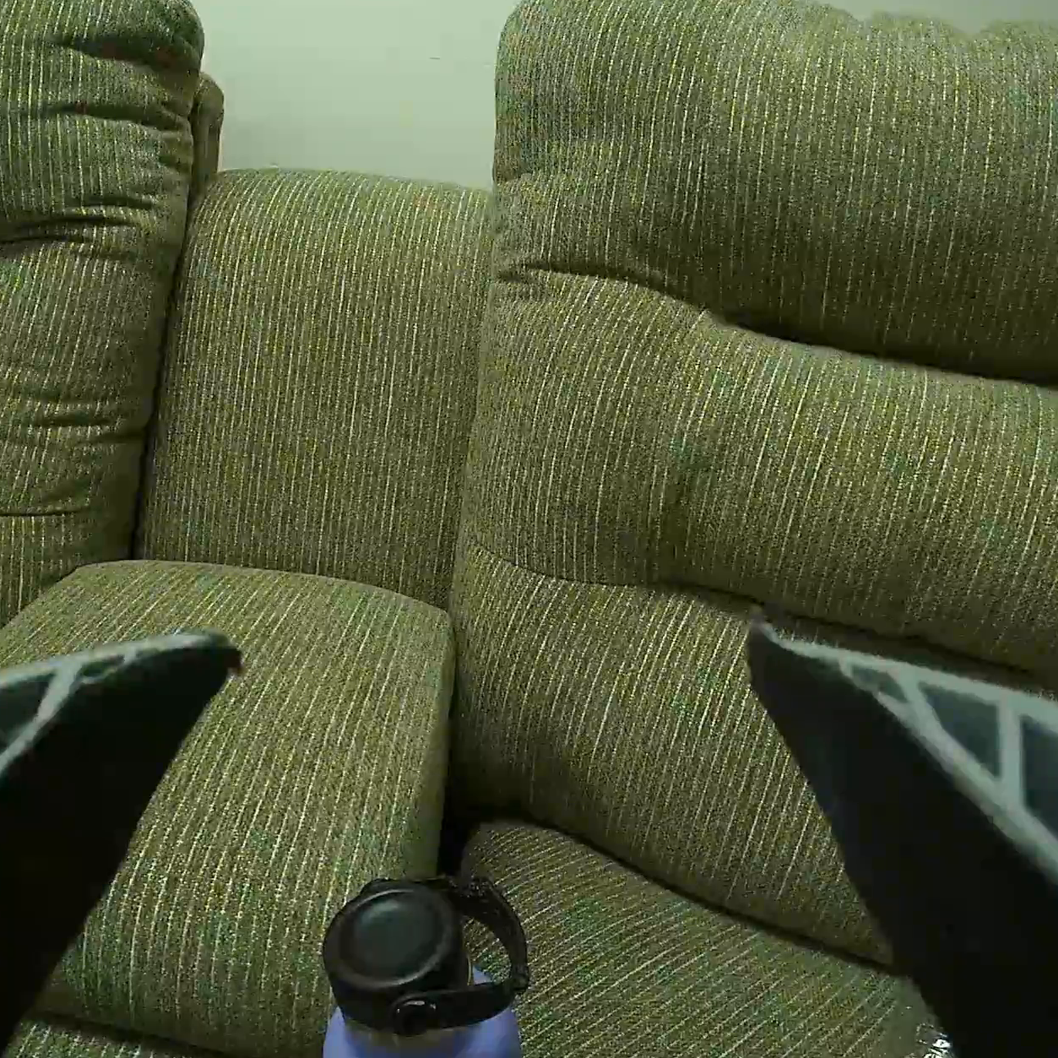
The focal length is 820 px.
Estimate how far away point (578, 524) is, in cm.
60.3
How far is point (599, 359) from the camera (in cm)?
59.3
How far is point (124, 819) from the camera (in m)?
0.090
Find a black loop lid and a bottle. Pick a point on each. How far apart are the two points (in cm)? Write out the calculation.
Black loop lid: at (393, 946), depth ≈ 25.6 cm
Bottle: at (422, 1051), depth ≈ 25.2 cm
Gap in the image plane ≈ 3.9 cm
Depth gap = 25.6 - 25.2 = 0.4 cm
Total distance = sqrt(gap in the image plane^2 + depth gap^2) = sqrt(3.9^2 + 0.4^2) = 3.9 cm
